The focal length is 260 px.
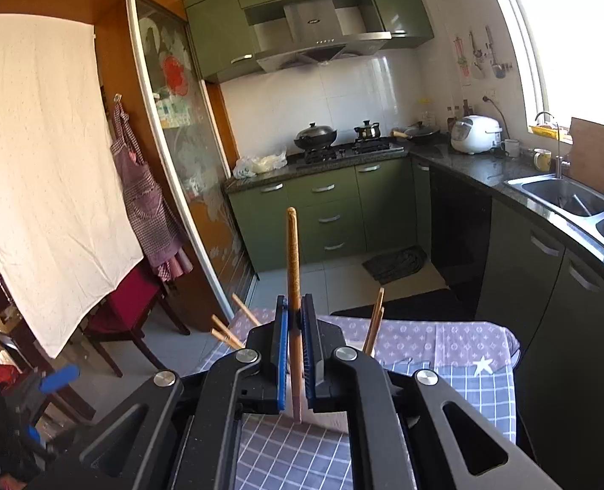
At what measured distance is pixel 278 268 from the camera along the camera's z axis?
6.671 feet

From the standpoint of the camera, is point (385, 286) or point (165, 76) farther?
point (385, 286)

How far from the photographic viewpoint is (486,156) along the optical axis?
111.0 cm

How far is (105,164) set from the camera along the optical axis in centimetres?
97.2

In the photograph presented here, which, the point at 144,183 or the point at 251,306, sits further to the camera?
the point at 251,306

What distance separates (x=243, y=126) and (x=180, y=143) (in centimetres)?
90.4

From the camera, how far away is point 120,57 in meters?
0.820

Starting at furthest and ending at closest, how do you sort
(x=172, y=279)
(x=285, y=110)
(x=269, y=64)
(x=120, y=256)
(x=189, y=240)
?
(x=285, y=110)
(x=269, y=64)
(x=172, y=279)
(x=189, y=240)
(x=120, y=256)

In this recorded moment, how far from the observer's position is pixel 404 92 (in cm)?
183.0

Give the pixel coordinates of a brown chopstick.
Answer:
[293, 276]

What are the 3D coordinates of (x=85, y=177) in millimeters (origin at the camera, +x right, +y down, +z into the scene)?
(-958, -298, 835)

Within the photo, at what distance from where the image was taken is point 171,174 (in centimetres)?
108.9

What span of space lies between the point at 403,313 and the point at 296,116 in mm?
1674

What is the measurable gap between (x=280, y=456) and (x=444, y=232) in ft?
4.575

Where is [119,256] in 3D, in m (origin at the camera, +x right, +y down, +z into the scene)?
(-0.857, 0.058, 1.012)

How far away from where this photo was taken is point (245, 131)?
79.66 inches

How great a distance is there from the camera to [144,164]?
106.2 centimetres

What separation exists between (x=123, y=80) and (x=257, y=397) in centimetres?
148.7
